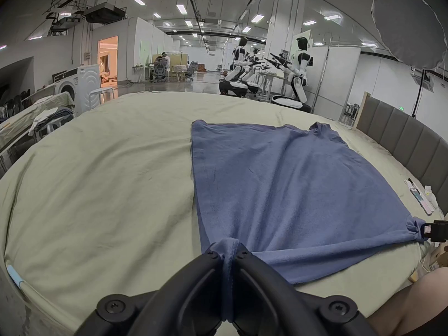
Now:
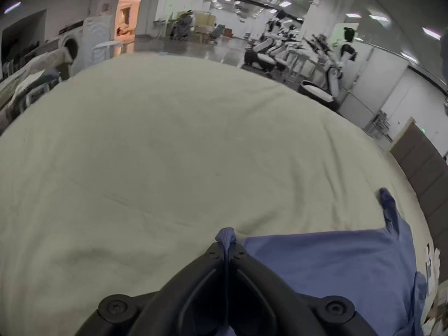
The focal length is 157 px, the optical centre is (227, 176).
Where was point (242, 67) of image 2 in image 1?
[219, 95]
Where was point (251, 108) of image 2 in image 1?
[223, 111]
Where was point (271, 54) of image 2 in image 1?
[243, 80]
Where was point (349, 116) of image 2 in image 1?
[322, 116]
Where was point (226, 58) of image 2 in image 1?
[204, 91]
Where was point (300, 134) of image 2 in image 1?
[257, 118]
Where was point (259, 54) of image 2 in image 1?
[231, 82]
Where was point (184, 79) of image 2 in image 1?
[178, 103]
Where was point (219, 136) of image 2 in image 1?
[206, 121]
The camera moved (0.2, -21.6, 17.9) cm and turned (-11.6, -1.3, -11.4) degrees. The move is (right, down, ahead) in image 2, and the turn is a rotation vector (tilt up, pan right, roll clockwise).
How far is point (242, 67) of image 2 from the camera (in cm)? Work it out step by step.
Match in image 1: (219, 95)
Lens distortion: too large to triangulate
Depth ≈ 304.0 cm
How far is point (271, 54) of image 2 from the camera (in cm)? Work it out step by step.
Match in image 1: (243, 80)
Lens distortion: too large to triangulate
Depth ≈ 363.6 cm
